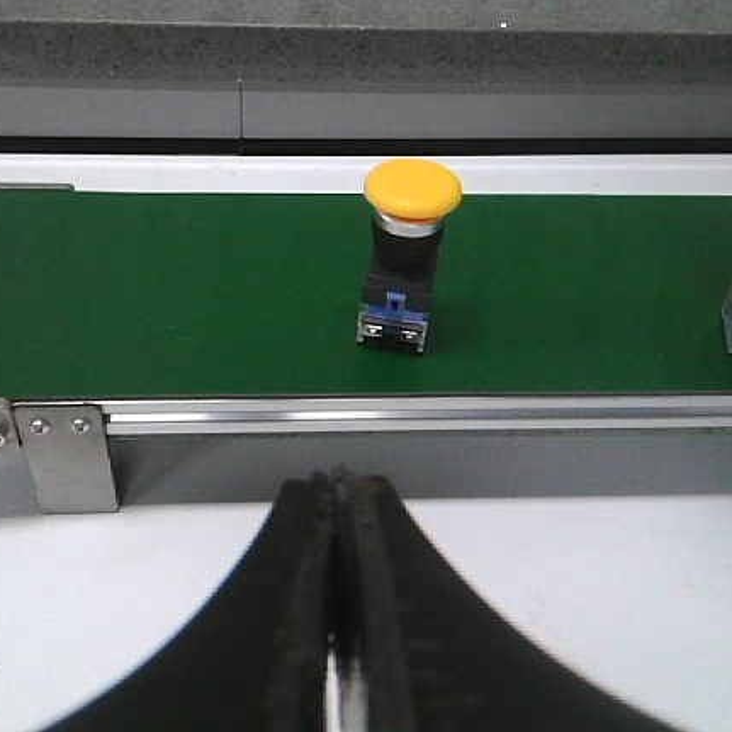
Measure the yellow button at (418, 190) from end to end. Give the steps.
Actual span ≈ 3.7 cm
Endpoints: (366, 190), (461, 190)
Apparent span = 461 − 366 = 95 px
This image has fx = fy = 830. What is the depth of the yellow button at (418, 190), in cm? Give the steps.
Distance from the camera = focal length × actual span ÷ apparent span = 830 × 3.7 ÷ 95 = 32.3 cm
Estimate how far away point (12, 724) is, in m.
0.306
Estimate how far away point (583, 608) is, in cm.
35.1
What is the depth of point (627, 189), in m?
0.599
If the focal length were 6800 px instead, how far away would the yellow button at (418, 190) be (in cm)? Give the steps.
Distance from the camera = focal length × actual span ÷ apparent span = 6800 × 3.7 ÷ 95 = 264.8 cm
